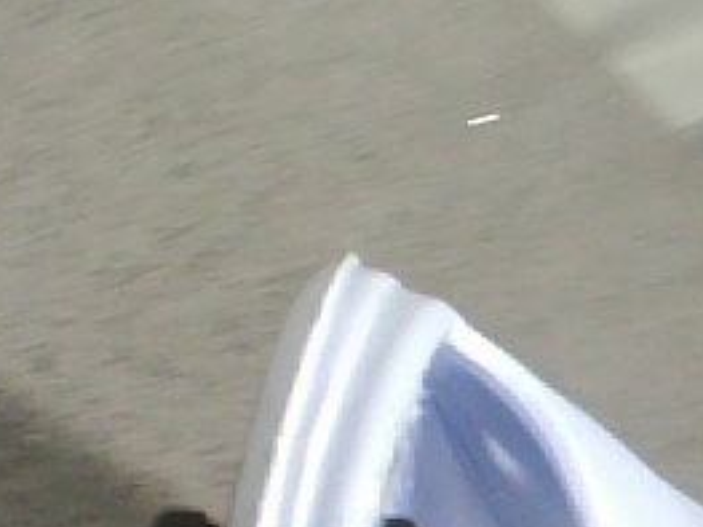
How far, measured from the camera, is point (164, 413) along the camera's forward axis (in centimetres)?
32.2

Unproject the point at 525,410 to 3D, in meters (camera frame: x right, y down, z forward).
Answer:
(0.017, 0.015, 0.132)

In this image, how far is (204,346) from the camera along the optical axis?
0.342m

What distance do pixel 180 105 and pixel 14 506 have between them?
136 mm

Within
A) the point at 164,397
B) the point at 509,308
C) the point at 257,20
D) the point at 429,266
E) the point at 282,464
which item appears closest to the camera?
the point at 282,464

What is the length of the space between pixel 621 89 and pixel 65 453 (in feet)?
1.382

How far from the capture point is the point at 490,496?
0.136 meters

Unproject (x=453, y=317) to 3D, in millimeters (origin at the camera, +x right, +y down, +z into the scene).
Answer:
(9, 5, 120)

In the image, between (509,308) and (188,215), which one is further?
(509,308)

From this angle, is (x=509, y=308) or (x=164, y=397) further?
(x=509, y=308)

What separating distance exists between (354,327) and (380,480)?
0.046 feet

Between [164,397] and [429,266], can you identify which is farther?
[429,266]

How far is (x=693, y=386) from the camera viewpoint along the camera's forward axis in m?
0.583

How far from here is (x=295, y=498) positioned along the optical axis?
10.1 centimetres

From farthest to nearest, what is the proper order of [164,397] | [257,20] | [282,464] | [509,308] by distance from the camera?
[509,308], [257,20], [164,397], [282,464]

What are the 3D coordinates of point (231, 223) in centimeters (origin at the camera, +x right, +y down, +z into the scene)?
(-3.4, -1.1, 37.0)

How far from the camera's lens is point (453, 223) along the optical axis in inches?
18.48

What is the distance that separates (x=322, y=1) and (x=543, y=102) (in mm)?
148

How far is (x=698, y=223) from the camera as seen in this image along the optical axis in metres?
0.660

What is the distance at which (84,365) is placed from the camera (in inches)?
12.05

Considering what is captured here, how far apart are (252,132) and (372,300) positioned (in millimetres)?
282

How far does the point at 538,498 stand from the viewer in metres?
0.135
